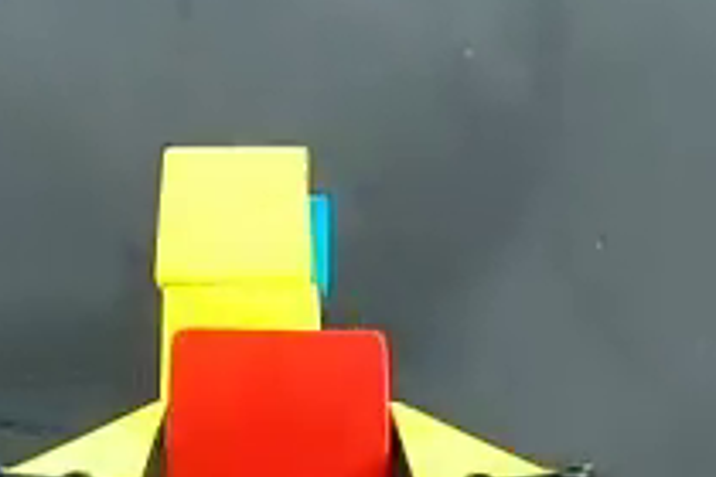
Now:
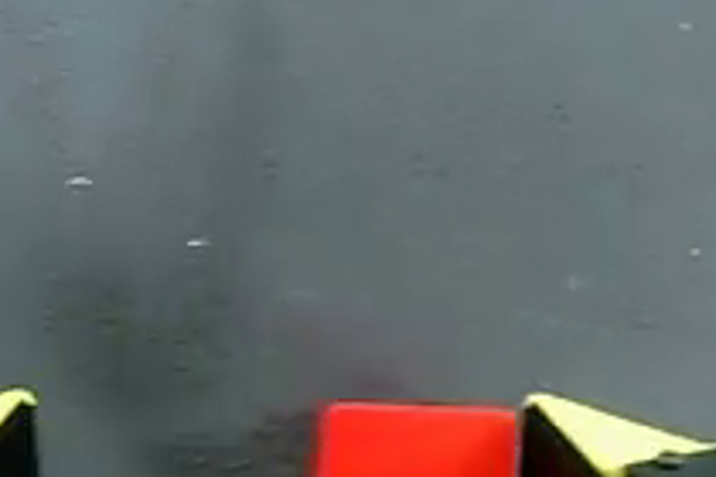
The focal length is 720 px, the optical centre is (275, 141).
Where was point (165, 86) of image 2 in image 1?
[504, 17]
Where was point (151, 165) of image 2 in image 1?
[501, 51]
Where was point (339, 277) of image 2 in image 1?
[595, 115]
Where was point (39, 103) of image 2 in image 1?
[437, 14]
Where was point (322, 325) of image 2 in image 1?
[588, 135]
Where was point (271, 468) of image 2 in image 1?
[567, 200]
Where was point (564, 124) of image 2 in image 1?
[696, 66]
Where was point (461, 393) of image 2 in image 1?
[655, 178]
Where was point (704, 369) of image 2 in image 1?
out of view
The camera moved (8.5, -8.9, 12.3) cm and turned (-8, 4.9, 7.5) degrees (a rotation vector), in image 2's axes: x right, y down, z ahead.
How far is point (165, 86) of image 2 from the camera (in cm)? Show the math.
Same point in image 1: (504, 17)
Lens distortion: too large to triangulate
Depth by eye ≈ 15.6 cm
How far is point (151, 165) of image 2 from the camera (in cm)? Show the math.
Same point in image 1: (501, 51)
Lens distortion: too large to triangulate
Depth by eye ≈ 15.0 cm
